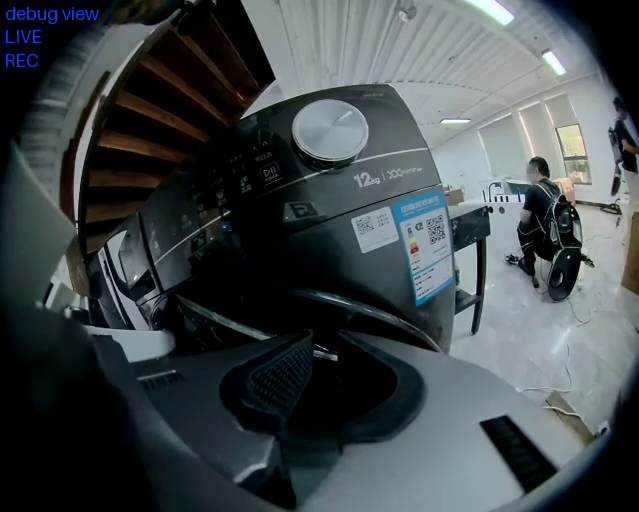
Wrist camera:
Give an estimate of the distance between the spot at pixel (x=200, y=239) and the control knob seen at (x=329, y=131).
Approx. 163 mm
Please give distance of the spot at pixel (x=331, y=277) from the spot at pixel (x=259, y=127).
Approx. 162 mm
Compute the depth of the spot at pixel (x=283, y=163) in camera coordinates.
Approx. 120 mm
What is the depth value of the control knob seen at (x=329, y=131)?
Approx. 101 mm
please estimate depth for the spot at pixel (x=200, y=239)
Approx. 135 mm
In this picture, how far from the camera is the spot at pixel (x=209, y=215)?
Approx. 129 mm
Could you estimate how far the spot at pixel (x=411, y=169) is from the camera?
Approx. 121 mm
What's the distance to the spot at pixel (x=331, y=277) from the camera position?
Approx. 138 mm
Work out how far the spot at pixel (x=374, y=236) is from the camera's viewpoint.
Approx. 131 mm
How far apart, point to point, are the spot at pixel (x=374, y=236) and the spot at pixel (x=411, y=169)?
Approx. 77 mm
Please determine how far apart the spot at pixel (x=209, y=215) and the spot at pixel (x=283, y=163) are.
Approx. 90 mm
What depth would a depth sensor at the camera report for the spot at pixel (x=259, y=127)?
Approx. 112 mm
